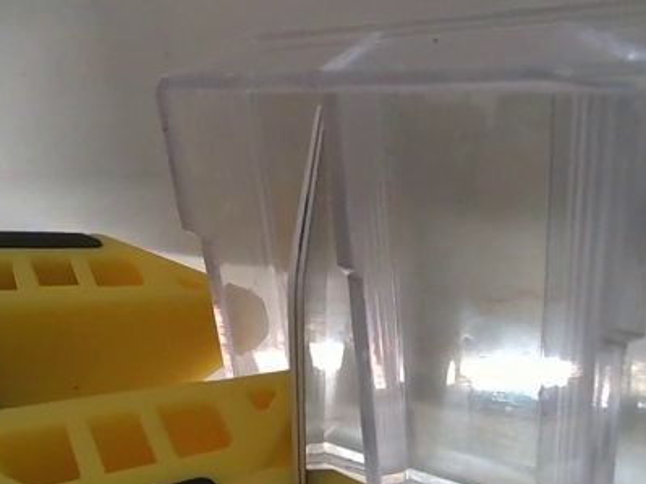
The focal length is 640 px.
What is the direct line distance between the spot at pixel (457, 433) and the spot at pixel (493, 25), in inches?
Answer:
Estimated: 3.4 in.
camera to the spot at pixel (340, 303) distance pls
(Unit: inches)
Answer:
5.7 in, roughly.
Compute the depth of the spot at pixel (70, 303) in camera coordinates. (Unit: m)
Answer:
I'd estimate 0.116 m.
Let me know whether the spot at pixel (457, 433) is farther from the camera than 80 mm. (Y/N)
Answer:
Y
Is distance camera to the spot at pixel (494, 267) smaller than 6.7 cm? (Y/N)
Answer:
N
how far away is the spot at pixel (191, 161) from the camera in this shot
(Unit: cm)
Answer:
The camera is 15.6 cm from the spot at pixel (191, 161).
